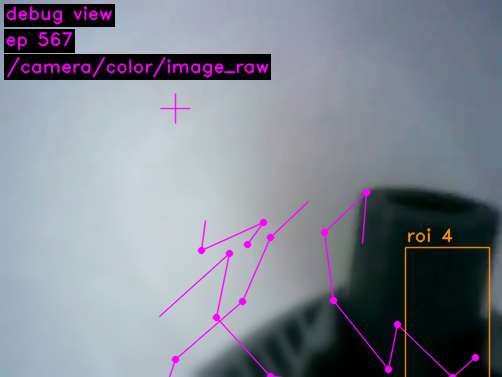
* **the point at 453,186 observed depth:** 15.2 cm
